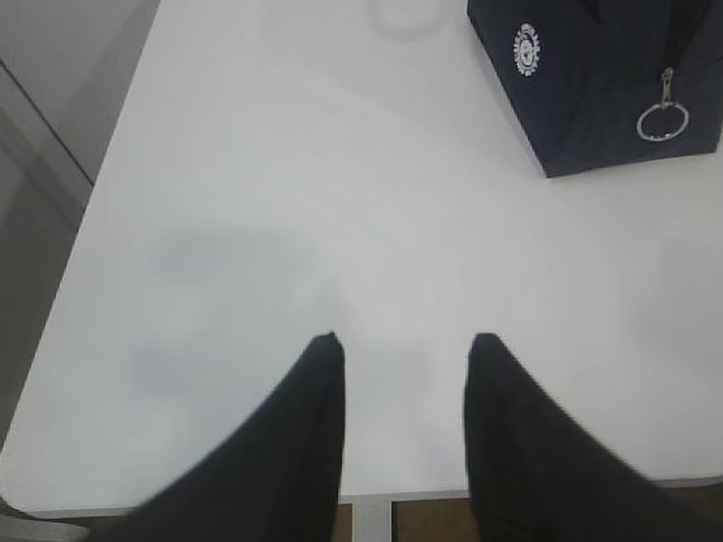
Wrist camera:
how far ahead along the gripper direction is the small round white logo
Use cm. Use a full sentence. Answer: Along the tool axis, the small round white logo sits beyond the tool tip by 34.1 centimeters.
My fingers need to get to the lunch bag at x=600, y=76. Left or right, up or down, forward or back, by how much each (cm)? Use a full sentence. Answer: Using the gripper's own axes, the move from the fingertips to the lunch bag is 11.4 centimeters right, 1.6 centimeters up and 27.1 centimeters forward.
What is the two-direction offset between the gripper axis and the small round white logo (cm)? Use a full sentence. Answer: The alignment correction needed for the small round white logo in the gripper frame is 8.7 centimeters right and 2.2 centimeters up.
